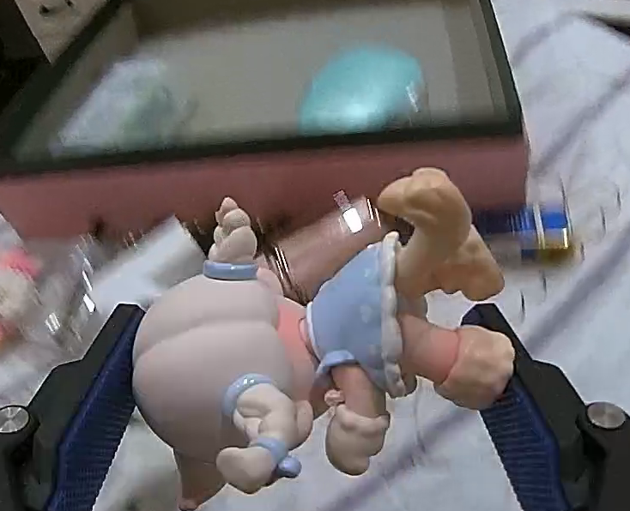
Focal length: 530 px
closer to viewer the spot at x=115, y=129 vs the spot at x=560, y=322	the spot at x=560, y=322
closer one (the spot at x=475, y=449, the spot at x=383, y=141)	the spot at x=475, y=449
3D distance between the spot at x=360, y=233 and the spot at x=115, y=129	16.2 cm
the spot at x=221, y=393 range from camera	9.0 cm
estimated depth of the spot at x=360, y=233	18.8 cm
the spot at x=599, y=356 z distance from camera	17.4 cm
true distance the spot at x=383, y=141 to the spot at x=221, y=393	13.2 cm
